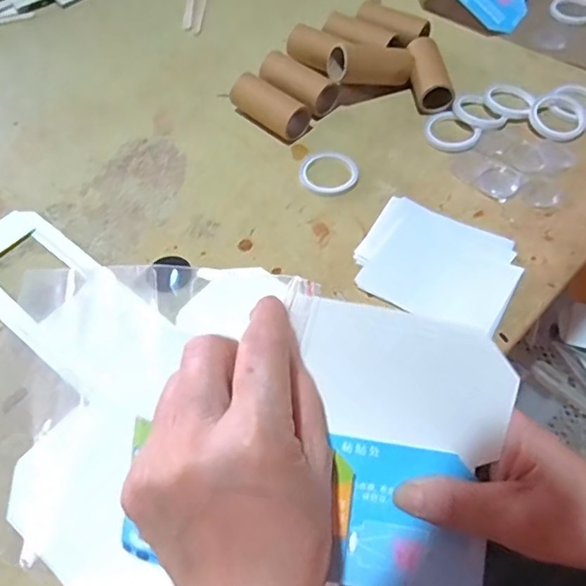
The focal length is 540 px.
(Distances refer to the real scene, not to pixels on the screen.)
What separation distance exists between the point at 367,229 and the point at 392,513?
0.719 ft

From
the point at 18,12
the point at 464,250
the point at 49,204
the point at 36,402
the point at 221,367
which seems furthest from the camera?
the point at 18,12

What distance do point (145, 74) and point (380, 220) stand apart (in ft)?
0.971

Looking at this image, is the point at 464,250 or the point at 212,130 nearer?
the point at 464,250

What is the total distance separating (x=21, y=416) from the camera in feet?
1.123

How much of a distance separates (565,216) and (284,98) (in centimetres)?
25.0

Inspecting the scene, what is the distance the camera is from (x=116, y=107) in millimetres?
510

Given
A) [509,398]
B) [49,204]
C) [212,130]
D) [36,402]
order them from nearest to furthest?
[509,398]
[36,402]
[49,204]
[212,130]

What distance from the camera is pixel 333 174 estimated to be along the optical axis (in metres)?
0.449

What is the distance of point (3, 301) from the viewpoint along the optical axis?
0.390 meters

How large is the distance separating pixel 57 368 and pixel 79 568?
12.6 cm

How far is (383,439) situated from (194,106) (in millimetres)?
377

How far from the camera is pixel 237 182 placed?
17.86 inches

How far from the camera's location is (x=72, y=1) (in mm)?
617

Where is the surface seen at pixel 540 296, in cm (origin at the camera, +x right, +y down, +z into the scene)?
(17.3, 0.2, 37.7)

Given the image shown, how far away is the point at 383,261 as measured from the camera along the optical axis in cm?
39.8

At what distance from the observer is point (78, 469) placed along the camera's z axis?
0.322 metres

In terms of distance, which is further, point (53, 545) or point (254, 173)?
point (254, 173)

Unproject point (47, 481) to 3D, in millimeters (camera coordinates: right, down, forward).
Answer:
(-145, 112, 319)

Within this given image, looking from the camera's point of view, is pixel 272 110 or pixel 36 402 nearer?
pixel 36 402

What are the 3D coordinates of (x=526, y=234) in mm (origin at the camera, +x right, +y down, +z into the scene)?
(177, -45, 409)

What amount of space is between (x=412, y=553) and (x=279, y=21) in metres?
0.533

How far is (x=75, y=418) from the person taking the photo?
0.339 meters
